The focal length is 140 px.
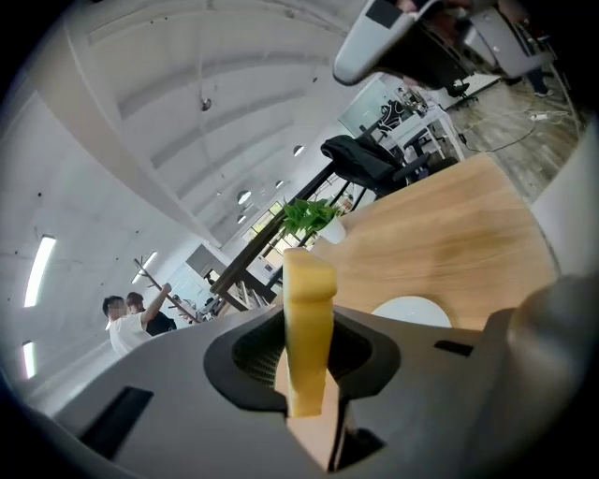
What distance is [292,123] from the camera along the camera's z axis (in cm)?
573.0

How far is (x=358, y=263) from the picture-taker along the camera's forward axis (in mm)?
393

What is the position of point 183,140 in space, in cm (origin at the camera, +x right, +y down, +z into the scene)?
(-262.5, -222.5, 230.9)

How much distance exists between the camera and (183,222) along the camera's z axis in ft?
7.231

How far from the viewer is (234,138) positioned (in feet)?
12.456

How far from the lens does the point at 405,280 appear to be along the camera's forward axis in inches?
9.25

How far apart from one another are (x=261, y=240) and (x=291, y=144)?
802.5 centimetres

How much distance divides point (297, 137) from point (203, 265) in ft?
24.865

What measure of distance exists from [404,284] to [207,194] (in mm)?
6335

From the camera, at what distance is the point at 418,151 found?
84.2cm

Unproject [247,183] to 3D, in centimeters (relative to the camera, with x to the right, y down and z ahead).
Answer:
(-271.5, -286.9, 697.7)

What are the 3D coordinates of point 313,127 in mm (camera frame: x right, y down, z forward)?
(687, -5344, 5808)

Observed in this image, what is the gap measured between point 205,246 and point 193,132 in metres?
4.074

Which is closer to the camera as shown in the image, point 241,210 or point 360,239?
point 360,239

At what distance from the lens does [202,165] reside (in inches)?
139.52

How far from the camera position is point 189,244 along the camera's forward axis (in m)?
4.616

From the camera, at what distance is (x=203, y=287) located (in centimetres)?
465.9

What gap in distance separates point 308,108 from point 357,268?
7578 millimetres

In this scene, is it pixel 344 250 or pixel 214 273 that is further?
pixel 214 273

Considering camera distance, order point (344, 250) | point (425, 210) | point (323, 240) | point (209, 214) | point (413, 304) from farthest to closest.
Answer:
point (209, 214) > point (323, 240) > point (344, 250) > point (425, 210) > point (413, 304)

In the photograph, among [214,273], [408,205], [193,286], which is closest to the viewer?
[408,205]

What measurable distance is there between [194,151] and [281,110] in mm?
3564

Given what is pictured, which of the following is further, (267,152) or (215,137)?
(267,152)
